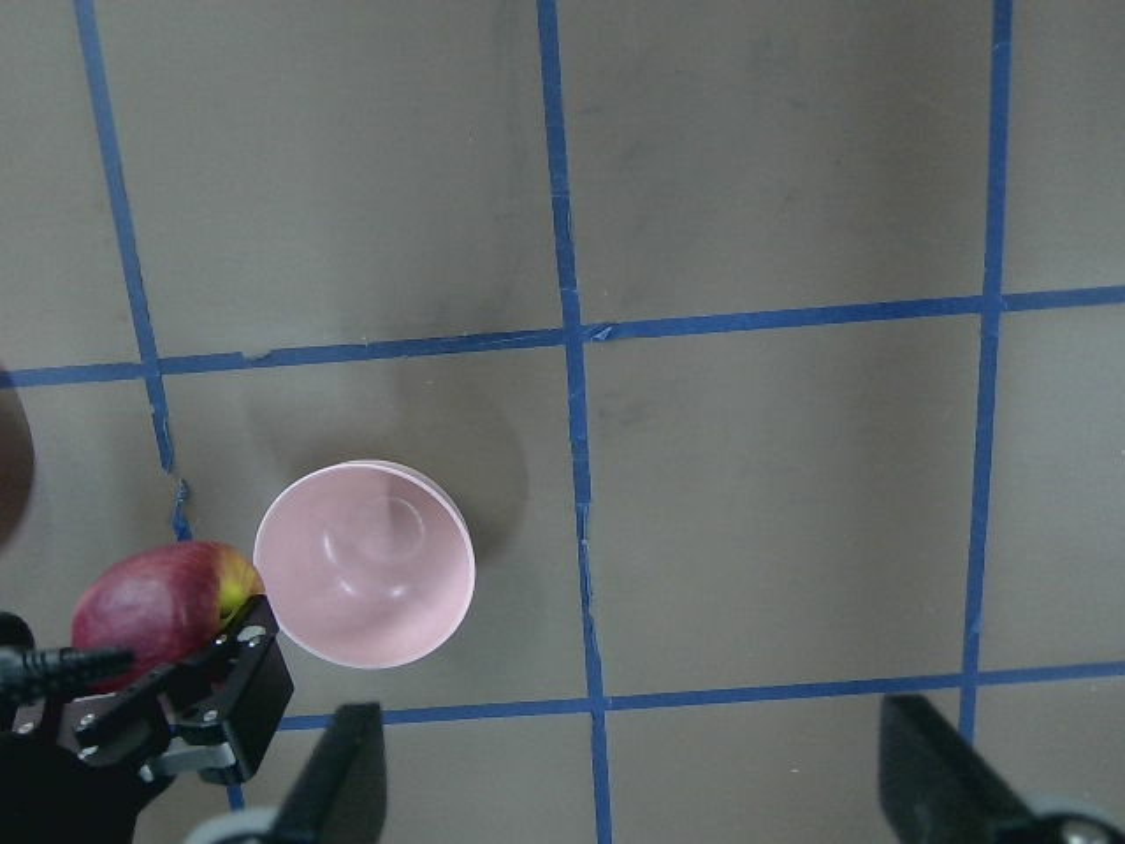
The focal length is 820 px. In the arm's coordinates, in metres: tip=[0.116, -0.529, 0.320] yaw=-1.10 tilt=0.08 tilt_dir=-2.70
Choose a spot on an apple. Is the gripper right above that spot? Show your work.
Apple: at (162, 602)
Where the gripper would land: (591, 423)
Offset right in the image ≈ -0.181 m
Offset up in the image ≈ -0.042 m
Image right, in the arm's axes = (cos(yaw), sin(yaw)) = (cos(-1.10), sin(-1.10)) = (0.454, -0.891)
Image up, in the arm's axes = (-sin(yaw), cos(yaw)) = (0.891, 0.454)
Move = offset right · image right + offset up · image up = -0.181 · (0.454, -0.891) + (-0.042) · (0.891, 0.454) = (-0.120, 0.142) m
Goal = tip + move = (0.116, -0.529) + (-0.120, 0.142) = (-0.004, -0.387) m
Distance to move = √((-0.120)² + 0.142²) = 0.186 m
Lined up (within 0.02 m)? 0.186 ≥ 0.02, so no
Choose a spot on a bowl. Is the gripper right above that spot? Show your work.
Bowl: at (364, 561)
Where the gripper would land: (591, 423)
Offset right in the image ≈ -0.141 m
Offset up in the image ≈ -0.083 m
Image right, in the arm's axes = (cos(yaw), sin(yaw)) = (cos(-1.10), sin(-1.10)) = (0.454, -0.891)
Image up, in the arm's axes = (-sin(yaw), cos(yaw)) = (0.891, 0.454)
Move = offset right · image right + offset up · image up = -0.141 · (0.454, -0.891) + (-0.083) · (0.891, 0.454) = (-0.138, 0.088) m
Goal = tip + move = (0.116, -0.529) + (-0.138, 0.088) = (-0.022, -0.441) m
Distance to move = √((-0.138)² + 0.088²) = 0.164 m
Lined up (within 0.02 m)? 0.164 ≥ 0.02, so no
